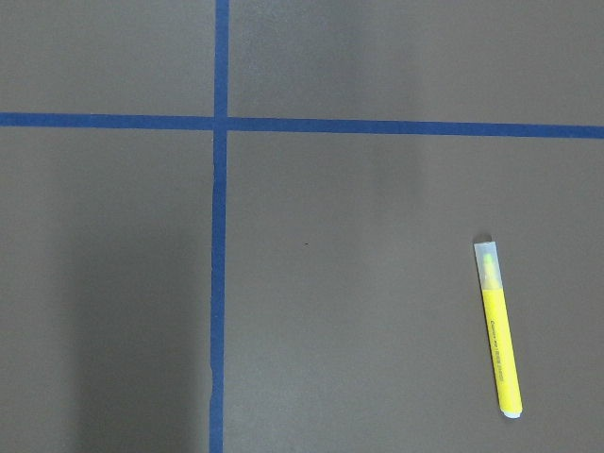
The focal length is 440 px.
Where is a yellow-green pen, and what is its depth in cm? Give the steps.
Position in the image: (499, 326)
Edge pixels: (484, 242), (512, 418)
Apparent size = √((512 − 484)² + (418 − 242)²) = 178 px
Real size ≈ 13.8 cm
Depth = focal length × real size / apparent size = 440 × 13.8 / 178 = 34.1 cm
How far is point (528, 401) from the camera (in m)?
0.341
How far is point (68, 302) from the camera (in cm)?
31.9
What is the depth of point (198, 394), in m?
0.324
